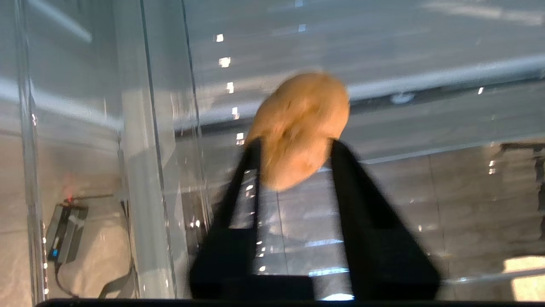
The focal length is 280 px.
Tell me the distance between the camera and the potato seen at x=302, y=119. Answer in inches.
7
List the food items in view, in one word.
Potato
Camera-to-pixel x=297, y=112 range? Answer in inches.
7
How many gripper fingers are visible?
There are two gripper fingers visible.
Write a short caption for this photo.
A black gripper reaches toward a lumpy, potato-like item in a clear container.
